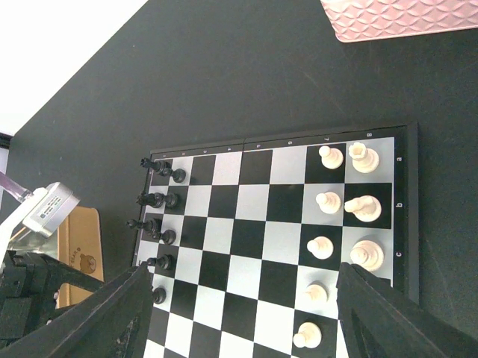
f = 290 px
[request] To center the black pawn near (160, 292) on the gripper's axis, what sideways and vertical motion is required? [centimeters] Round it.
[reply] In gripper coordinates, pointing the fingers straight at the black pawn near (160, 292) calls for a shift of 8 centimeters to the left and 15 centimeters down.
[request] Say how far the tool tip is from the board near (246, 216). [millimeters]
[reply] The fingertips are 160 millimeters from the board near (246, 216).
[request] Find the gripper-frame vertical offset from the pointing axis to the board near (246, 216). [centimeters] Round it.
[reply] The TCP, moving up or down in gripper coordinates to center on the board near (246, 216), needs to go 7 centimeters down.
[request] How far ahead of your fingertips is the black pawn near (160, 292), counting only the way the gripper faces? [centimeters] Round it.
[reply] Still 14 centimeters.
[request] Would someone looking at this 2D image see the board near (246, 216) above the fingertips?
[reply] Yes.
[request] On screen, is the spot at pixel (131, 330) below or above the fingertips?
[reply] The spot at pixel (131, 330) appears below the fingertips in the shot.
